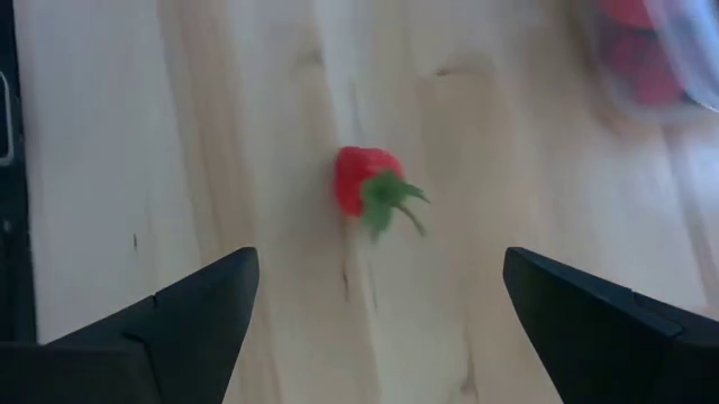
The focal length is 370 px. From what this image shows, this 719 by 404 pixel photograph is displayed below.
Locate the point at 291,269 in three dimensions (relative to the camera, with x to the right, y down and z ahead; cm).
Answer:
(-3.1, 3.3, 17.1)

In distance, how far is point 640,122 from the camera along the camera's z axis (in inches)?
7.82

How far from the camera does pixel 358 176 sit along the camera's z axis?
14.8 centimetres

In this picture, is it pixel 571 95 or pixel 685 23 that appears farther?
pixel 571 95

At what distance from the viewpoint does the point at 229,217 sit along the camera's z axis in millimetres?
171

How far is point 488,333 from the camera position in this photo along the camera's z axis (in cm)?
17.7

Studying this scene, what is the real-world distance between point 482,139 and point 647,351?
139mm

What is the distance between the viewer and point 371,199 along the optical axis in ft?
0.48

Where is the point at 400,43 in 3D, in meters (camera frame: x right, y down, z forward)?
(0.023, -0.082, 0.190)

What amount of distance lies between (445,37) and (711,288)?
19.3 cm

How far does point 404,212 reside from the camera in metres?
0.18

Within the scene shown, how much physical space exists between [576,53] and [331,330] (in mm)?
196

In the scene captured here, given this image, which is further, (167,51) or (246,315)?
(167,51)

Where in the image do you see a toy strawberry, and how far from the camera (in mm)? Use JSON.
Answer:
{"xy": [367, 184], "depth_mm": 146}

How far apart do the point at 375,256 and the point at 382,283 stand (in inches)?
0.52

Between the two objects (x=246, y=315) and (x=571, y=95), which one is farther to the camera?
(x=571, y=95)

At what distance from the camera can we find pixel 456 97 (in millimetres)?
190

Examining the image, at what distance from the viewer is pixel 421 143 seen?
0.18 metres
